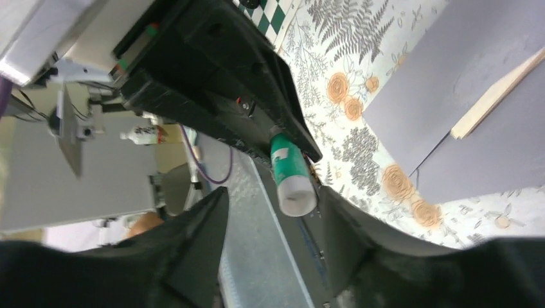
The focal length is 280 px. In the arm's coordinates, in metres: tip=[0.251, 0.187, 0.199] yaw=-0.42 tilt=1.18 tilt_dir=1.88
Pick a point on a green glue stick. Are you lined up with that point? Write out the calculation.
Green glue stick: pixel (292, 176)
Where the gripper would land if lowered straight down: (281, 190)
Error right in the picture ≈ 0.002 m
Error up in the picture ≈ 0.008 m
Picture right, in the arm's axes = (cos(yaw), sin(yaw)) = (cos(-0.42), sin(-0.42)) = (0.913, -0.408)
Picture up, in the arm's axes = (-sin(yaw), cos(yaw)) = (0.408, 0.913)
Move = error right × picture right + error up × picture up = 0.002 × (0.913, -0.408) + 0.008 × (0.408, 0.913) = (0.005, 0.006) m
Target = tip + move = (0.251, 0.187) + (0.005, 0.006) = (0.256, 0.193) m
Length of the move = √(0.005² + 0.006²) = 0.008 m
Lined up (within 0.02 m)? 0.008 < 0.02, so yes
